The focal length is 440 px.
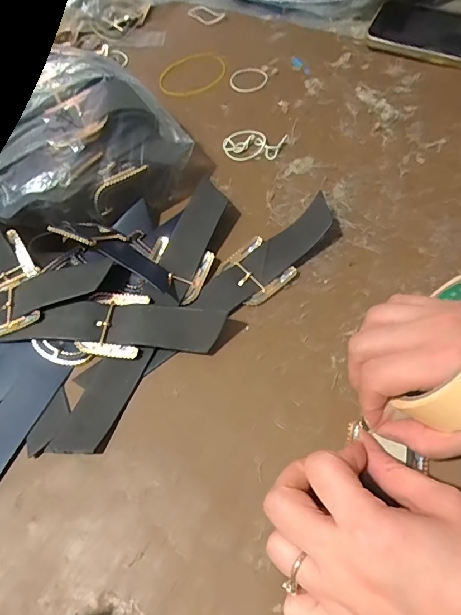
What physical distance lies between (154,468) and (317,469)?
10.5 cm

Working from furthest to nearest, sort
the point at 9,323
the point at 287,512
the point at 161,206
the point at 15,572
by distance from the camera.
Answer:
the point at 161,206 > the point at 9,323 > the point at 15,572 > the point at 287,512

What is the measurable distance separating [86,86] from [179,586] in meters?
0.36

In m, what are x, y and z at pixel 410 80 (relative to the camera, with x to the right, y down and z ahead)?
(0.181, -0.229, 0.440)

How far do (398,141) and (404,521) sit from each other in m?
0.33

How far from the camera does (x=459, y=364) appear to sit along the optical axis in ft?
0.71

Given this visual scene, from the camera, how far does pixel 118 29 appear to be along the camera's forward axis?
1.701ft

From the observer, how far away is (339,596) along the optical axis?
20.5cm

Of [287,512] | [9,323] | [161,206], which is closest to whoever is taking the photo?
[287,512]

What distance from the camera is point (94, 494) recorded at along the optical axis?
0.27 metres

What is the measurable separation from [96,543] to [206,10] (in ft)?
1.88

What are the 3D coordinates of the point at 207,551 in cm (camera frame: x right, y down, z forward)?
(-1.3, 13.9, 25.0)

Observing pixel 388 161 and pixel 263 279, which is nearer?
pixel 263 279

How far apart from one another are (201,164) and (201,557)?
1.033 ft

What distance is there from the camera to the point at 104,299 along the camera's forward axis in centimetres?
32.5

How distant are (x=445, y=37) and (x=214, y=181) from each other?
34.5 centimetres

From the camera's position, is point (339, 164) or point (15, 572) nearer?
point (15, 572)

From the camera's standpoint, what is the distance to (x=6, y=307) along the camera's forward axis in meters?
0.33

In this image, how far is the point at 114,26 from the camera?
518 millimetres

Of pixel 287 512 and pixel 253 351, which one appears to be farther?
pixel 253 351

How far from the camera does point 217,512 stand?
25.9 centimetres

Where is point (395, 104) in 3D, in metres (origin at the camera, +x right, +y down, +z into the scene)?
(0.160, -0.198, 0.425)

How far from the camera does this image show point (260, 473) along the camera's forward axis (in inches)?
10.54
